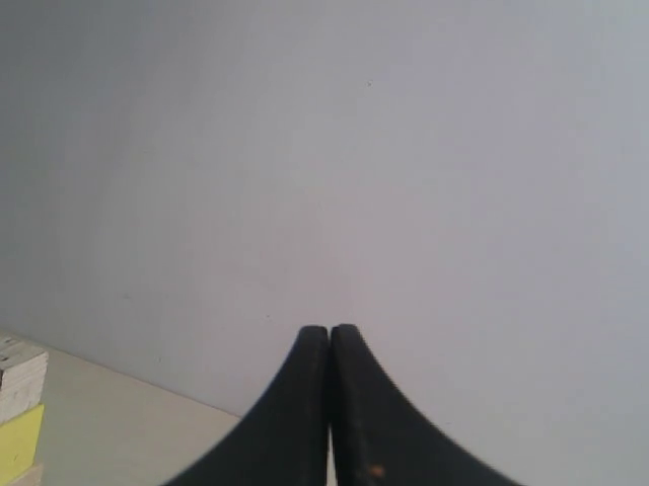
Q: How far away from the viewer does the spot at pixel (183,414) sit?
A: ~74.7 cm
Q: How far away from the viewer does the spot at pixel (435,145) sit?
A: ~68.9 cm
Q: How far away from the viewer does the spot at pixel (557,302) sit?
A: ~66.6 cm
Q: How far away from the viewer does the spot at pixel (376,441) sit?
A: ~7.0 cm
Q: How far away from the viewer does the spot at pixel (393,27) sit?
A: ~69.1 cm
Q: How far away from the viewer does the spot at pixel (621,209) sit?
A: ~64.1 cm
